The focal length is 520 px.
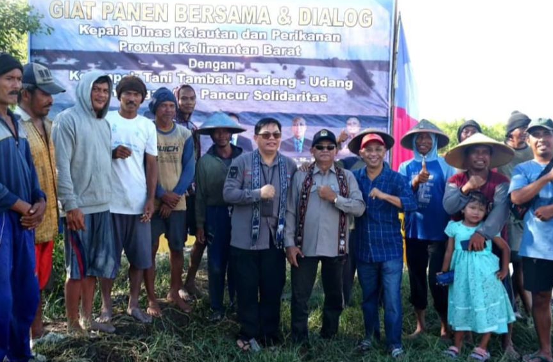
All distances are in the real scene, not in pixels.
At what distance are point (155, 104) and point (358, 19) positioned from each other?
10.4 ft

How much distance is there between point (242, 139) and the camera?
21.9 ft

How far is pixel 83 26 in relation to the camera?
6.41 meters

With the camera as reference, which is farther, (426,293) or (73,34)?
(73,34)

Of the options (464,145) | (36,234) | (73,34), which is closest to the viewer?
(36,234)

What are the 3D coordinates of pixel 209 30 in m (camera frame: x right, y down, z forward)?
(-0.83, -1.88, 6.50)

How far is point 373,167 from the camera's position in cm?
432

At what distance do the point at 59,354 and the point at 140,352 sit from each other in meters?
0.56

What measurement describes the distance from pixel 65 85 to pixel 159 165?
2.66 m

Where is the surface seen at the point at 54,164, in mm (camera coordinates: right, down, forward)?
(-1585, -119, 3729)

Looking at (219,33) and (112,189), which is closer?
(112,189)

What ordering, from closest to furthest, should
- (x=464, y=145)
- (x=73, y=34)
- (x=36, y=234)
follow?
(x=36, y=234), (x=464, y=145), (x=73, y=34)

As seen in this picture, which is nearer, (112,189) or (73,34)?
(112,189)

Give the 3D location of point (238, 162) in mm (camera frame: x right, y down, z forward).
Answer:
(-306, -152, 4256)

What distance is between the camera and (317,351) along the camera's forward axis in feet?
13.8

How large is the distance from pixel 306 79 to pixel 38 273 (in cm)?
412

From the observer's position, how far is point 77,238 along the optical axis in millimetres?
3786

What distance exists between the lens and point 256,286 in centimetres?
428

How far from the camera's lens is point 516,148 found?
5.34 meters

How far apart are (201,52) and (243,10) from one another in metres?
0.74

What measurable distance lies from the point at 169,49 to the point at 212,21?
64 cm

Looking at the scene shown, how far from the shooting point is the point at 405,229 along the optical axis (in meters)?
4.65

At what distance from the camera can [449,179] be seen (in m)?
4.41
